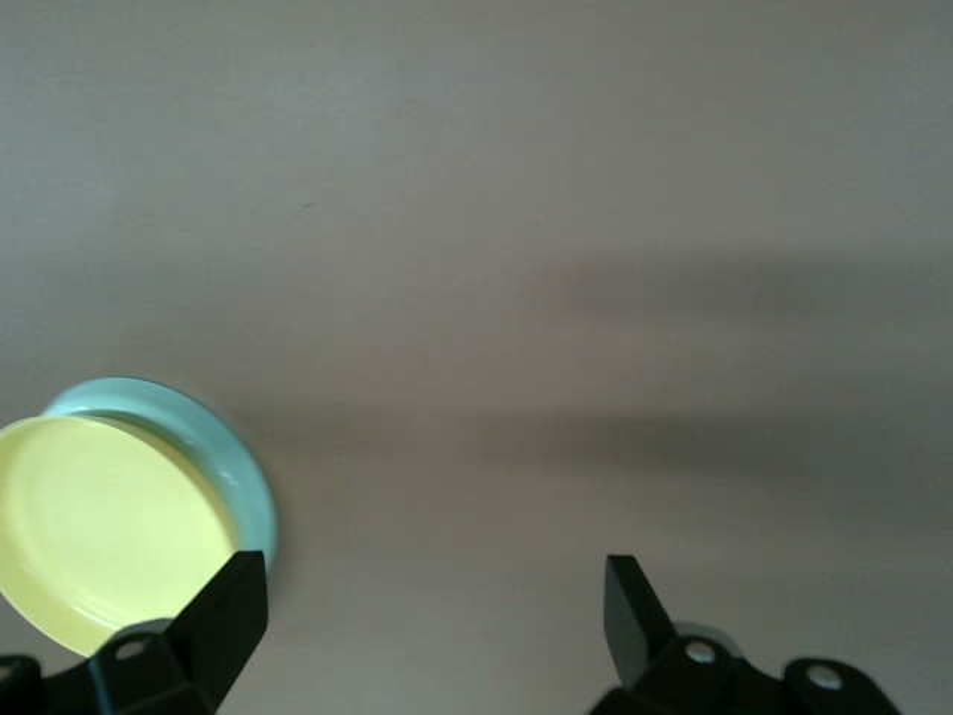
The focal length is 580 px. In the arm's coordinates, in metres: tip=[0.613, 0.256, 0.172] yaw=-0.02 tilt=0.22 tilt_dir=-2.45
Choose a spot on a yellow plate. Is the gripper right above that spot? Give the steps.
Yellow plate: pixel (113, 528)
Going straight down, the gripper lands at: (508, 387)
Offset right in the picture ≈ -0.254 m
Offset up in the picture ≈ -0.099 m
Picture right, in the arm's axes = (cos(yaw), sin(yaw)) = (cos(-0.02), sin(-0.02)) = (1.000, -0.020)
Picture up, in the arm's axes = (-sin(yaw), cos(yaw)) = (0.020, 1.000)
Move = offset right × picture right + offset up × picture up = -0.254 × (1.000, -0.020) + (-0.099) × (0.020, 1.000) = (-0.256, -0.094) m
Goal = tip + move = (0.613, 0.256) + (-0.256, -0.094) = (0.357, 0.162) m
Length of the move = √((-0.256)² + (-0.094)²) = 0.273 m
Lined up (within 0.02 m)? 0.273 ≥ 0.02, so no
